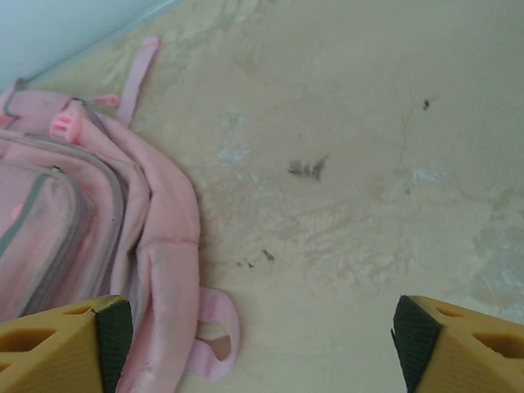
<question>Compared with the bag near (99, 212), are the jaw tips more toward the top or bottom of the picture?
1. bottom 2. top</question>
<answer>1</answer>
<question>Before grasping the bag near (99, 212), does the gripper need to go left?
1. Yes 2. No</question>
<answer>1</answer>
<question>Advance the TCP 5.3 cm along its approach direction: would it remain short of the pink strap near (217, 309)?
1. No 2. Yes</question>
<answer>2</answer>
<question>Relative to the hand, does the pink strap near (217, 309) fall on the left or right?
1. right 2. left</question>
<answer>2</answer>
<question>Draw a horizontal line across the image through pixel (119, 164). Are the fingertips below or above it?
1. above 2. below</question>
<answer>2</answer>
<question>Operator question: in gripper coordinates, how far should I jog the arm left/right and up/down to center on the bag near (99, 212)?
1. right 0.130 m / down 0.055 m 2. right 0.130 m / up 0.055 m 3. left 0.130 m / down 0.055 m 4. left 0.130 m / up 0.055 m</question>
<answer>3</answer>
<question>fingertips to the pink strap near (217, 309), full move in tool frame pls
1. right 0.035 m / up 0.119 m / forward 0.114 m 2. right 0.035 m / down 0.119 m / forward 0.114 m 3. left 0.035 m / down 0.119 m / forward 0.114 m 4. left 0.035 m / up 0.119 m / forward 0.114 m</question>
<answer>3</answer>
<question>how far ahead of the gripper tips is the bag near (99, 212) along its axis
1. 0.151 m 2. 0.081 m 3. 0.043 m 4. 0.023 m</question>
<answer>1</answer>
